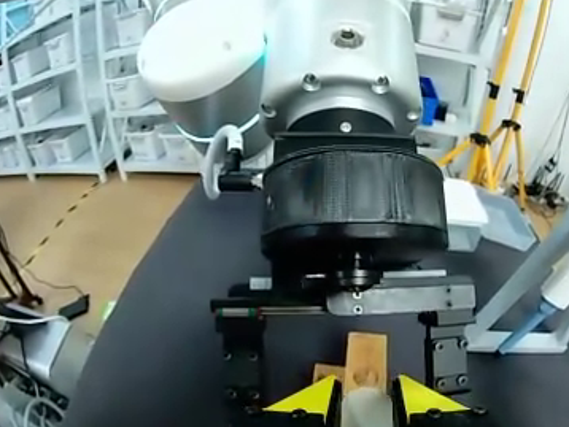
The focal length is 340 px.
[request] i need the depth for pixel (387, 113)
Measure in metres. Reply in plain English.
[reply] Roughly 0.16m from the viewpoint.
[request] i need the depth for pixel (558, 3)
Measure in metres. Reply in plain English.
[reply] Roughly 1.33m from the viewpoint.
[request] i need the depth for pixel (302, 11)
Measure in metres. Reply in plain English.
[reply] Roughly 0.16m from the viewpoint.
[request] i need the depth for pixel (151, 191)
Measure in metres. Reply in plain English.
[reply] Roughly 2.20m from the viewpoint.
